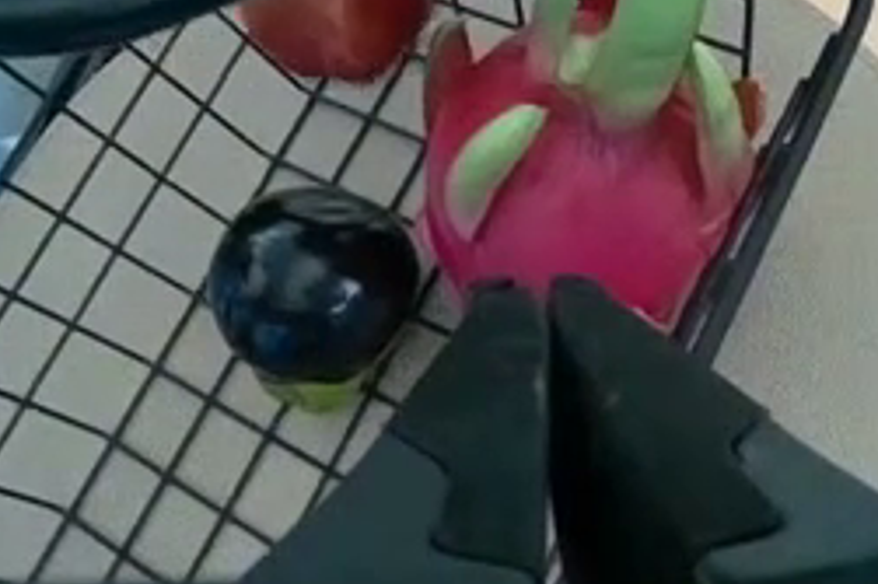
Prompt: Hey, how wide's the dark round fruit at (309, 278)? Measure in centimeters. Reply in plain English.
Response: My estimate is 6.0 centimeters.

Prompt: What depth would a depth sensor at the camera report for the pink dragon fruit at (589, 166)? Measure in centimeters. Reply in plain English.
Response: Looks like 27.3 centimeters.

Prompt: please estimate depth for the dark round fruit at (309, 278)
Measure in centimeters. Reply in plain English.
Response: 33.1 centimeters or so.

